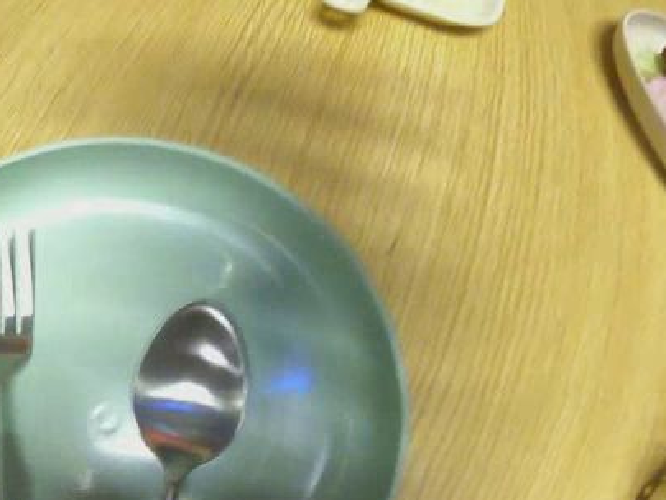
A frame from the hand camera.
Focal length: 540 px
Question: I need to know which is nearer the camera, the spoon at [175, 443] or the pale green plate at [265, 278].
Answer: I'd say the spoon.

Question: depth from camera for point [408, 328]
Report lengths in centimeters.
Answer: 21.7 cm, roughly.

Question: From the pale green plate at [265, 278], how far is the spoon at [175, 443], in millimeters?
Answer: It comes to 76 mm.

